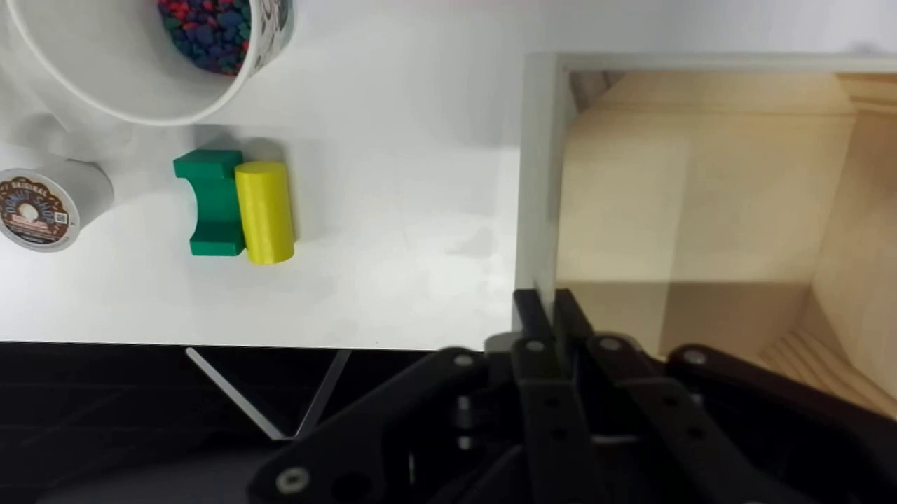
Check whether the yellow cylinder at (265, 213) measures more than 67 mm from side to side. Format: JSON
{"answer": false}

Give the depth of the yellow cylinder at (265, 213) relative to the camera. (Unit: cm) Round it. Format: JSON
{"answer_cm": 31}

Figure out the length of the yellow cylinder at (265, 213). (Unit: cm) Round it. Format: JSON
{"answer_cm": 6}

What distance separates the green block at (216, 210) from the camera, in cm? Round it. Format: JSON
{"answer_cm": 32}

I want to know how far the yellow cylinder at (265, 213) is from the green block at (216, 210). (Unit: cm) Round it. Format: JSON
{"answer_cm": 4}

